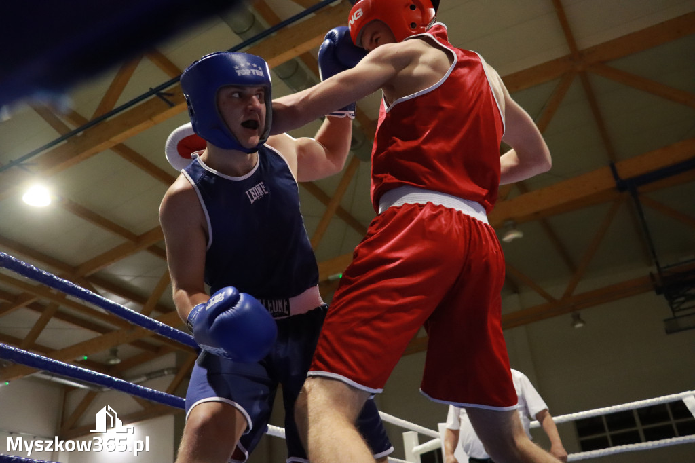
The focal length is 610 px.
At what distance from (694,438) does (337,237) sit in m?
6.71

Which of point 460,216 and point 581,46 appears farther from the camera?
point 581,46

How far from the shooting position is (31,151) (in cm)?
654

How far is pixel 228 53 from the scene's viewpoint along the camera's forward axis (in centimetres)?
142

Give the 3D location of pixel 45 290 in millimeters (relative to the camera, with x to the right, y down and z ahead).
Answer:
(-4129, 802, 8289)

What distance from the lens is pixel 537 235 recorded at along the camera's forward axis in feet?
30.8

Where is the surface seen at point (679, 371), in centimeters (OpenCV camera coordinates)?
(494, 208, 903)

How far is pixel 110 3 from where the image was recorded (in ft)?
1.63

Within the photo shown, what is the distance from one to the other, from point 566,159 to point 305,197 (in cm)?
350

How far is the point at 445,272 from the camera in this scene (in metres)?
1.31

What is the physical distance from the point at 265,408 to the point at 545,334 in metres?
9.66

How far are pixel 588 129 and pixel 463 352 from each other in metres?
6.85

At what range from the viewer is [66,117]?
245 inches

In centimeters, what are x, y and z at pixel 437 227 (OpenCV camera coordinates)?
(20, -1, 132)

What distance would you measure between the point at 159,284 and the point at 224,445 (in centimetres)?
739

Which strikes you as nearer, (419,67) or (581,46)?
(419,67)

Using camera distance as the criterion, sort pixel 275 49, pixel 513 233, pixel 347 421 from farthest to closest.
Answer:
pixel 513 233 > pixel 275 49 > pixel 347 421

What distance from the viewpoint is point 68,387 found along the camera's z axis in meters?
12.6

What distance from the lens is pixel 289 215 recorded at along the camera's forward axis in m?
1.62

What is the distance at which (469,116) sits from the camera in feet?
4.84

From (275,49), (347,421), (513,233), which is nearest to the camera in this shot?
(347,421)

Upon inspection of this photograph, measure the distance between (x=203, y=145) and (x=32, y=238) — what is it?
7.41 metres

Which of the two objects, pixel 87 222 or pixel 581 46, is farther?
pixel 87 222
